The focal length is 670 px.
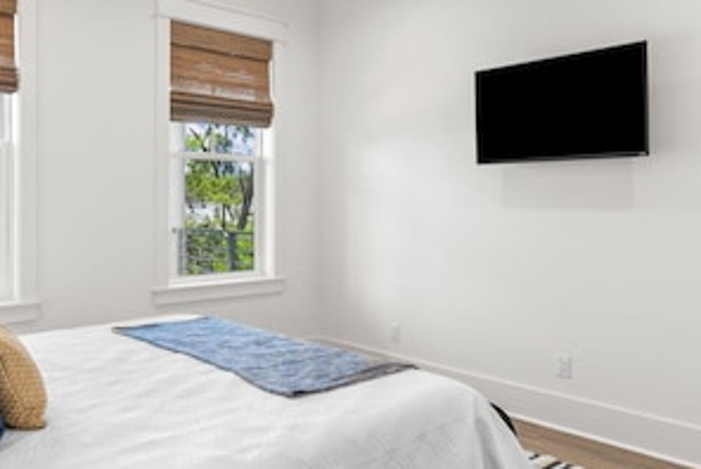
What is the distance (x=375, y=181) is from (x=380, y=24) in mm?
1055

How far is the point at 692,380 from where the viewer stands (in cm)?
325

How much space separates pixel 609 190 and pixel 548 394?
3.69 ft

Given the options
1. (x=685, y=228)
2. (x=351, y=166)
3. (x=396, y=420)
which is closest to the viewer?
(x=396, y=420)

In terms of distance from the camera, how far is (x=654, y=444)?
3375mm

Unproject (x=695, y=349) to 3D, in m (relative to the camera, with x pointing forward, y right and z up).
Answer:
(3.24, 1.56, -0.51)

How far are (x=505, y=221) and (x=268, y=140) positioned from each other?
1.83m

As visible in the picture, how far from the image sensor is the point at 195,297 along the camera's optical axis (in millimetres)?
4230

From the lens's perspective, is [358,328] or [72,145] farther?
[358,328]

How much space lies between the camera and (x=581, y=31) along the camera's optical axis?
11.6 ft

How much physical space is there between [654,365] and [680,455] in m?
0.41

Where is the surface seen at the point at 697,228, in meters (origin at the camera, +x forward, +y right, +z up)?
(3.19, 1.56, 0.04)

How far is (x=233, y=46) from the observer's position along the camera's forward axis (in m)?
4.44

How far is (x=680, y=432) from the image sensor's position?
329cm

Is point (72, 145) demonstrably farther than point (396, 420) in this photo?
Yes

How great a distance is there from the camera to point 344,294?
4.87 meters

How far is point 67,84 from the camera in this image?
361 centimetres

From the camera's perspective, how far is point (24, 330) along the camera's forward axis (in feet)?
11.5

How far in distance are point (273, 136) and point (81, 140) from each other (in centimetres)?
146

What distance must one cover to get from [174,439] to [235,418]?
0.20 m

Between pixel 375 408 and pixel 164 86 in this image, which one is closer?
pixel 375 408

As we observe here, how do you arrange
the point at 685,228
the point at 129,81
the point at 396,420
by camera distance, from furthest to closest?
the point at 129,81
the point at 685,228
the point at 396,420

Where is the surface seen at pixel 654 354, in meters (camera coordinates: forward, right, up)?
(3.36, 1.43, -0.56)
